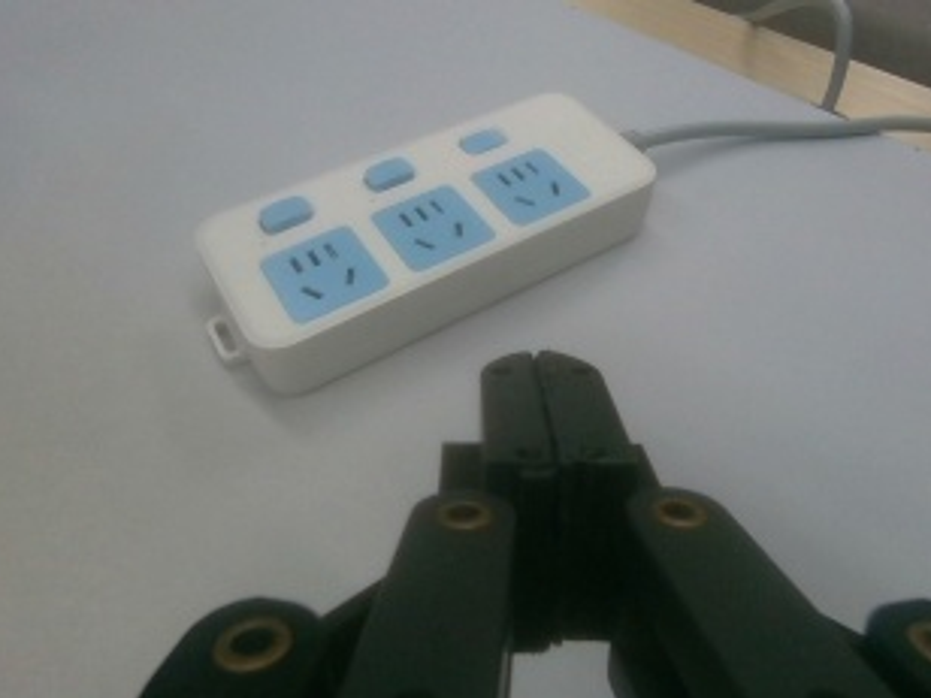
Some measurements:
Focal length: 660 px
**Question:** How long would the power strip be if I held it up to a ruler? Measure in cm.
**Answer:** approx. 17.7 cm

